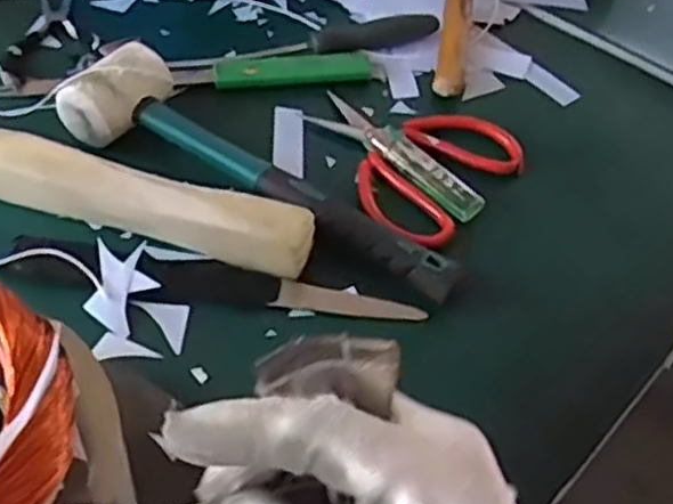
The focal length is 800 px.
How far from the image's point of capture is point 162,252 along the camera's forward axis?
1.537ft

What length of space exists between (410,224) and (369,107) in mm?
118

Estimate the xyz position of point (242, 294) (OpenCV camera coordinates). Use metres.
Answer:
(-0.054, 0.024, 0.460)

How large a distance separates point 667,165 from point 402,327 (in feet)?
0.811

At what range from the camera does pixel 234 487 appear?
0.791ft

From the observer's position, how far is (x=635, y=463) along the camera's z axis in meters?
1.376

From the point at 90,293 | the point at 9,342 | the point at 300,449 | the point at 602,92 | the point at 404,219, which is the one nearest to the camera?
the point at 300,449

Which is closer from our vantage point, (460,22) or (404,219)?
(404,219)

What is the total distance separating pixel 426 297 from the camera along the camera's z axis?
46.6 centimetres

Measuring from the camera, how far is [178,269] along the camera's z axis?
1.518ft

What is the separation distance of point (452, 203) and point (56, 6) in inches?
14.04

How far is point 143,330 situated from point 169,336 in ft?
0.049

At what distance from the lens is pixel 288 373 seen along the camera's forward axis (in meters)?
0.245

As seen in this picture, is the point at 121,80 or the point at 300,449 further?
the point at 121,80

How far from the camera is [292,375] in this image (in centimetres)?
24.4

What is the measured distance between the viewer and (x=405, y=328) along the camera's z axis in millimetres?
473

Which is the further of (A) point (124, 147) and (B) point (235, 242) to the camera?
(A) point (124, 147)

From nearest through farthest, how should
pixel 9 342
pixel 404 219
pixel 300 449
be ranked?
1. pixel 300 449
2. pixel 9 342
3. pixel 404 219

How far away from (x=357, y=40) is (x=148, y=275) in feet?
0.852

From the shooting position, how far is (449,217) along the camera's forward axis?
0.508m

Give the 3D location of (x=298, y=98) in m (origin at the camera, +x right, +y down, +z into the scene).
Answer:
(-0.028, -0.111, 0.572)

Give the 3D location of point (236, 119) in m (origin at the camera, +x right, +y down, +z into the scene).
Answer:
(-0.072, -0.095, 0.566)

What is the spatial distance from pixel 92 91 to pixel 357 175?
17.8 centimetres
